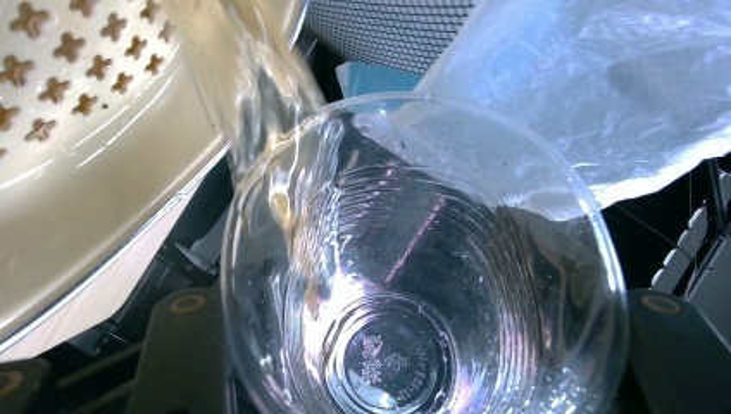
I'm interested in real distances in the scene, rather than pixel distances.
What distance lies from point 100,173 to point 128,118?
0.060 ft

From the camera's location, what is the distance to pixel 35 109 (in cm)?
8.3

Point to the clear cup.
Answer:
(421, 259)

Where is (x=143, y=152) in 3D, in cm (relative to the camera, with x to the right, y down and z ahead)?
(-6.7, -1.7, 11.3)

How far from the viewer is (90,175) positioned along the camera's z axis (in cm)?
10.3

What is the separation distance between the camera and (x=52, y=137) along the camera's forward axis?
9.3 centimetres

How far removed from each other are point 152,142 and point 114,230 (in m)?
0.030

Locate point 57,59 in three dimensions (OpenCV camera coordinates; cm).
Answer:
(-6.6, -3.2, 8.0)

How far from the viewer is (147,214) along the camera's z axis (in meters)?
0.109

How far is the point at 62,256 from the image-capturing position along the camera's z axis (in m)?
0.094

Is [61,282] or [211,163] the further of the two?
[211,163]

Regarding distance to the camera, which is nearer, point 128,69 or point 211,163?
point 128,69

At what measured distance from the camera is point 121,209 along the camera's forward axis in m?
0.105

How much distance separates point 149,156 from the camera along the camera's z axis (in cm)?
11.4

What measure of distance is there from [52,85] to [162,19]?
33 millimetres

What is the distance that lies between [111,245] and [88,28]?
54 millimetres

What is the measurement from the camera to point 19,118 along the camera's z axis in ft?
0.267
